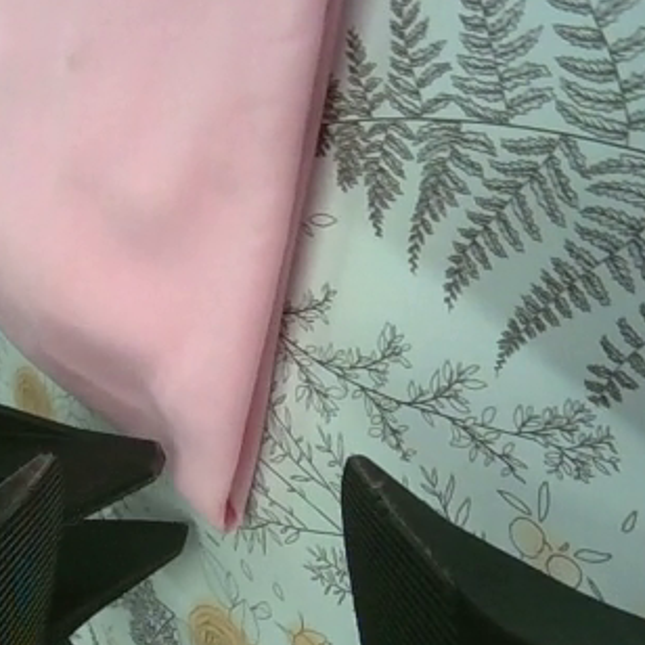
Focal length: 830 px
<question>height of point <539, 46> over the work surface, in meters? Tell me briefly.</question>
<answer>It's 0.000 m up.</answer>
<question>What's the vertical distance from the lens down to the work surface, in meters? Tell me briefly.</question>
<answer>The camera is at 0.155 m.</answer>
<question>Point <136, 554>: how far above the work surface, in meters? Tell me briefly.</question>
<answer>It's 0.023 m up.</answer>
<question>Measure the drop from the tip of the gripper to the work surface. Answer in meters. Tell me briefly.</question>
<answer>The drop is 0.075 m.</answer>
